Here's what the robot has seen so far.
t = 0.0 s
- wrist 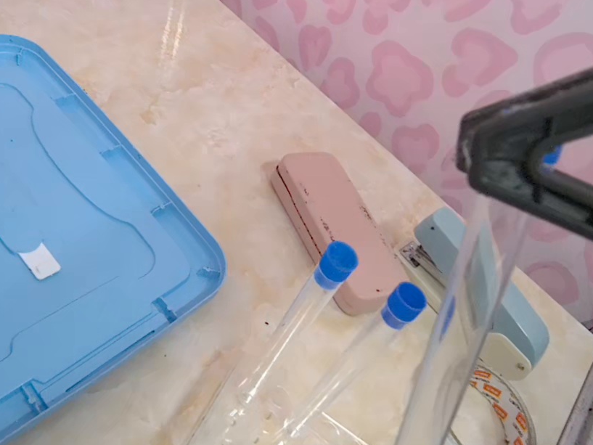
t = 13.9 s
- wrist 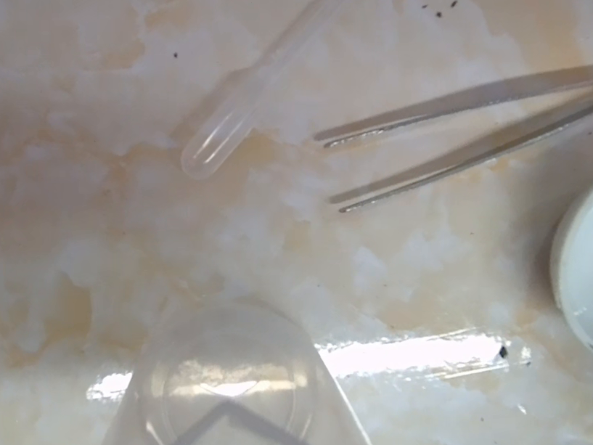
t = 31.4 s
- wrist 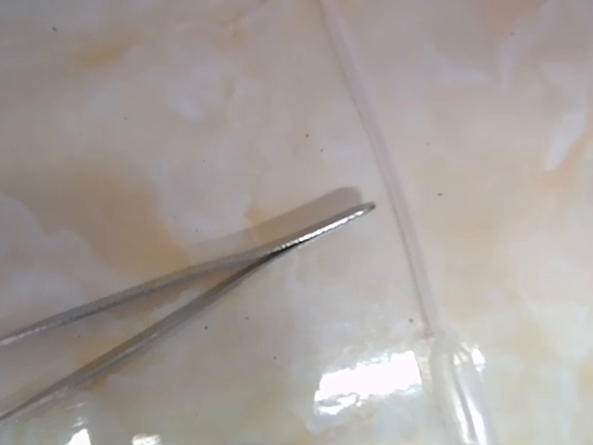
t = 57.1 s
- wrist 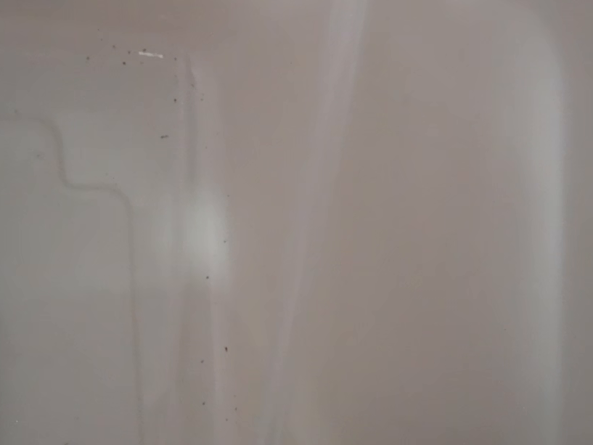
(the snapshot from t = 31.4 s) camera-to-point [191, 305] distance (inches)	4.9
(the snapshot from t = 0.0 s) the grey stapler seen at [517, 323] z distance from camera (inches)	16.9
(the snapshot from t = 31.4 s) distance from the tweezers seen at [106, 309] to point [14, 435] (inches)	1.6
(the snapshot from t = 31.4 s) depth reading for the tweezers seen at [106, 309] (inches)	4.7
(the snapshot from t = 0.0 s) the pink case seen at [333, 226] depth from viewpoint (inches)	17.6
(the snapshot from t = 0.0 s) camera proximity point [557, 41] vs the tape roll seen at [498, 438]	tape roll seen at [498, 438]
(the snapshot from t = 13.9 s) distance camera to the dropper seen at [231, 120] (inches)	6.1
